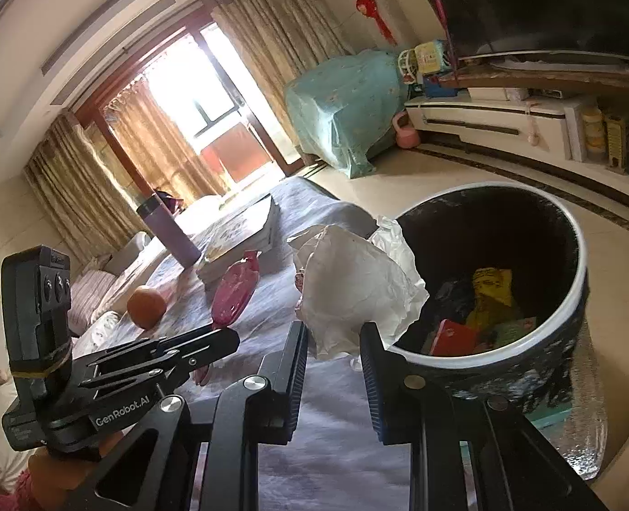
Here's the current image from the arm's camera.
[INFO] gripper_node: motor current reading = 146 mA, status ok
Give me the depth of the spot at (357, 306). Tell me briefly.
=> Looks like 12.4 cm.
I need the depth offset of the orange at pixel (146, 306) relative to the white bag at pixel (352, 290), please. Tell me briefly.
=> 35.9 cm.
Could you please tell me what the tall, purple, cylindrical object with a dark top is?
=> A bottle or flask
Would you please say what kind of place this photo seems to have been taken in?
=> It appears to be a living room in a home.
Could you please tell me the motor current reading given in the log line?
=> 146 mA
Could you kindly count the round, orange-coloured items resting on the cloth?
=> There is one round, orange-coloured item on the cloth.
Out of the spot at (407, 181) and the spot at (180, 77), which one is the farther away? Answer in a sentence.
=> The spot at (180, 77) is farther.
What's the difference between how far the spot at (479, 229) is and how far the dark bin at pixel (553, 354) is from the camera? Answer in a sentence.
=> The spot at (479, 229) sits 14.5 cm further back.
